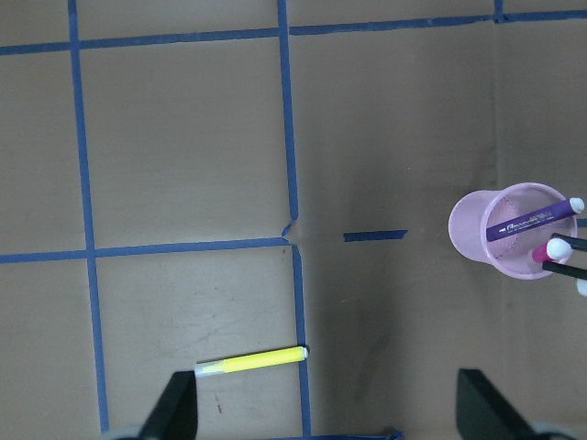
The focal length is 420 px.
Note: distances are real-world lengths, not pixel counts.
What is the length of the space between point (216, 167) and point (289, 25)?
7.17 inches

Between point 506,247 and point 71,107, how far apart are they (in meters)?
0.527

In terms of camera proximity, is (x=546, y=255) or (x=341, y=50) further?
(x=341, y=50)

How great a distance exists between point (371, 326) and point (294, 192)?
7.10 inches

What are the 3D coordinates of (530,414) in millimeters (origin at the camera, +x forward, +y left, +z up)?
(501, -276, -232)

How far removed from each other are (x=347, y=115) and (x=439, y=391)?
0.341m

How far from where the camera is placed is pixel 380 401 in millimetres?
501

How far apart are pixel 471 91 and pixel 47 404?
0.619 metres

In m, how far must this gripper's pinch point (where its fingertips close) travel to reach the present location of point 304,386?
0.366

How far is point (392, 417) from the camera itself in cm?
50.1

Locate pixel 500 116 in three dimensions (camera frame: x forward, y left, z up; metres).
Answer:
(0.488, -0.234, 0.118)

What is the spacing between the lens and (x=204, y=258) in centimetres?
49.5

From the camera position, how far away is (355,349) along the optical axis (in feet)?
1.635

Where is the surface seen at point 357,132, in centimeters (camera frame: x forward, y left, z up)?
(48.9, -6.9, 10.0)

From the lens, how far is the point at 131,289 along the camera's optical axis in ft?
1.628

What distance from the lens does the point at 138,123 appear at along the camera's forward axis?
489mm

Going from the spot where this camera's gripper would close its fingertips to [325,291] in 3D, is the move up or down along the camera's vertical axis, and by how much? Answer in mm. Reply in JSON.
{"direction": "down", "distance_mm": 26}

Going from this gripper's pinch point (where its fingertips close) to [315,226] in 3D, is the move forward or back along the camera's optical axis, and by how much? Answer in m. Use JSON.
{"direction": "forward", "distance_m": 0.332}

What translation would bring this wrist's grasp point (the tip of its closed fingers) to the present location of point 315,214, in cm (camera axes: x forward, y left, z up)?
(33.2, -1.0, 6.5)

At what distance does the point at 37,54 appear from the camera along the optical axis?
19.11 inches

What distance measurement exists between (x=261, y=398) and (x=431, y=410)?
7.91 inches

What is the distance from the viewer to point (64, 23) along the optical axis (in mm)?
484

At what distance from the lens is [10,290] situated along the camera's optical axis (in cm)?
49.6

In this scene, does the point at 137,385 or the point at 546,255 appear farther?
the point at 137,385
